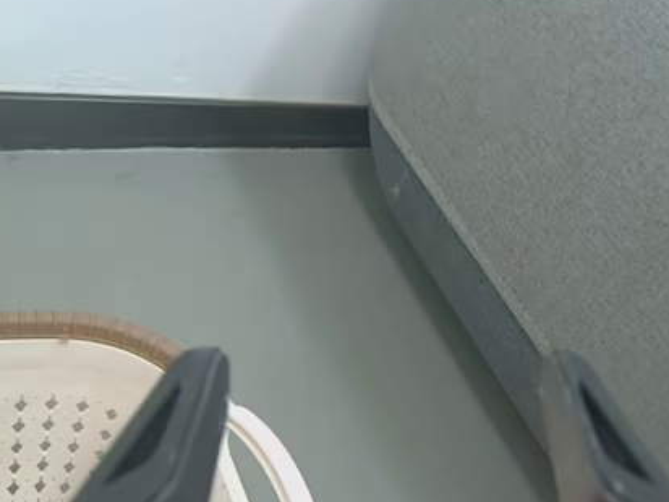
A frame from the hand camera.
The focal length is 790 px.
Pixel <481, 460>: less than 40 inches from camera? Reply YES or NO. YES
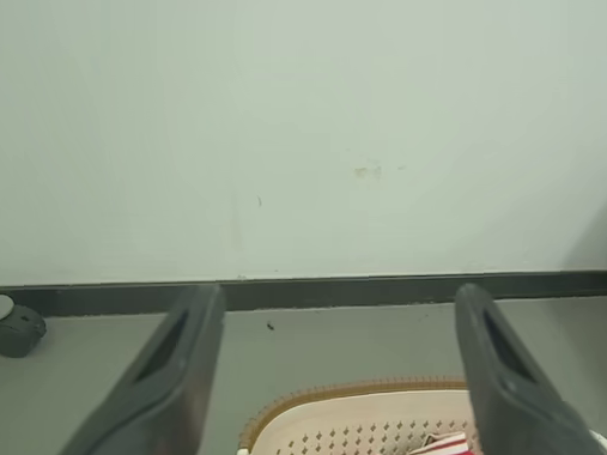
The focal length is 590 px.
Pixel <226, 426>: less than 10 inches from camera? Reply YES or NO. NO
